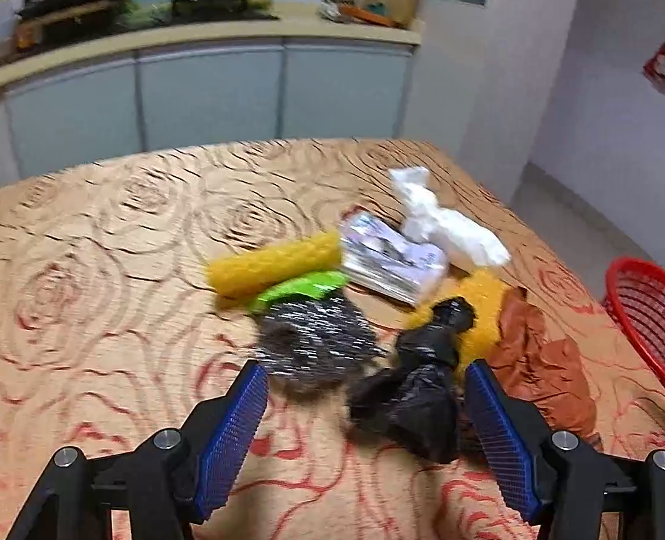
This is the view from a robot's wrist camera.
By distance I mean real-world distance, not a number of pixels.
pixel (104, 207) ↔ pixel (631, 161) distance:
2.23m
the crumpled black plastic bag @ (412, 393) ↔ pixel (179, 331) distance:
0.14m
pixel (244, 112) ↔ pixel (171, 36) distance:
0.28m
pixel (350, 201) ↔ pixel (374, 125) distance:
0.82m
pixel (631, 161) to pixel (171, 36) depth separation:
0.80m
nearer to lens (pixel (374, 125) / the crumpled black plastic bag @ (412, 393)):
the crumpled black plastic bag @ (412, 393)
